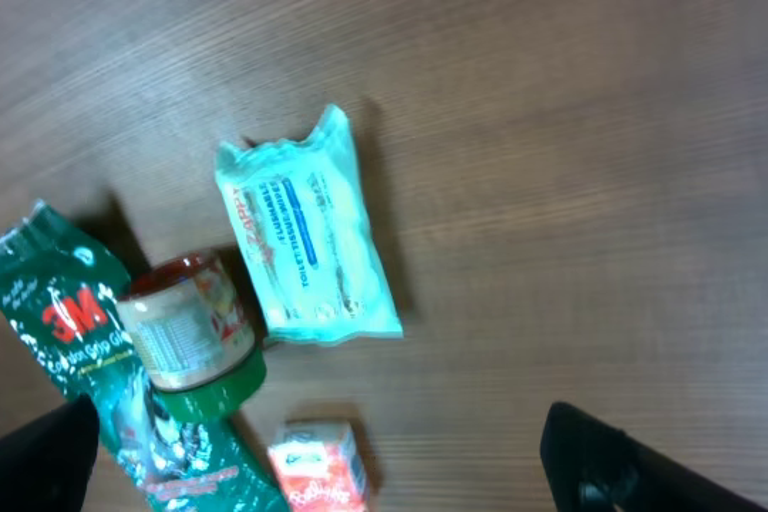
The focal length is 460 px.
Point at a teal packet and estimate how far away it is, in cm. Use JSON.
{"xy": [288, 179], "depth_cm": 22.9}
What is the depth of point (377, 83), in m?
0.230
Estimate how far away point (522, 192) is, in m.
0.227
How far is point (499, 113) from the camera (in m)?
0.217
